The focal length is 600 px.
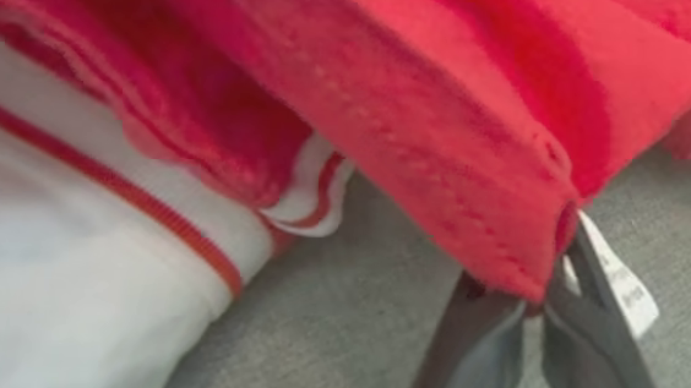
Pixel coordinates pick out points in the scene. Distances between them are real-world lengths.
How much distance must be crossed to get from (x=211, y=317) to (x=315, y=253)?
31mm

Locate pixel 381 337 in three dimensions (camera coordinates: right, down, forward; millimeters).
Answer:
(10, 39, 165)

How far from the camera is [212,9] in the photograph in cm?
12.3

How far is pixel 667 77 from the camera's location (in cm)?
12.9

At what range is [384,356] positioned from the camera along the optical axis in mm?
164

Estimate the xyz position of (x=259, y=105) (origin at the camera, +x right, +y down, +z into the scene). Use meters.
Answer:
(-0.018, -0.019, 0.137)

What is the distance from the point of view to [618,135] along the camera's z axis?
124mm

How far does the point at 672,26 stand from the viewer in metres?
0.143

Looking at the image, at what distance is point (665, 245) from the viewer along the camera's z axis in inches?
7.38

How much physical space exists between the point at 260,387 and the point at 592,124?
10.3 centimetres

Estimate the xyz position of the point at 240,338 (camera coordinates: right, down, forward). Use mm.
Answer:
(-25, 36, 161)

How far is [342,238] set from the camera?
17.1cm

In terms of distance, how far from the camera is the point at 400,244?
0.565ft

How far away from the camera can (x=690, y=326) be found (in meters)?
0.181
